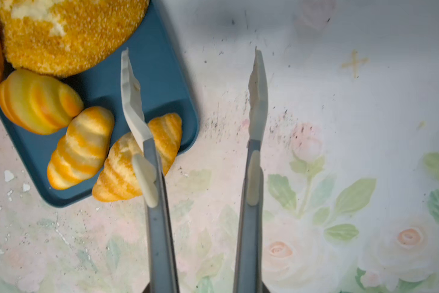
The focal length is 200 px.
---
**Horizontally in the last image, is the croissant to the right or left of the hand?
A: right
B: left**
B

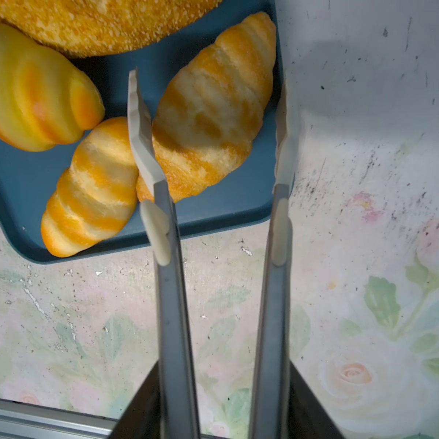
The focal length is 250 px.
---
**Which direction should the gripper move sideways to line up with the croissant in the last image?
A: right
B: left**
B

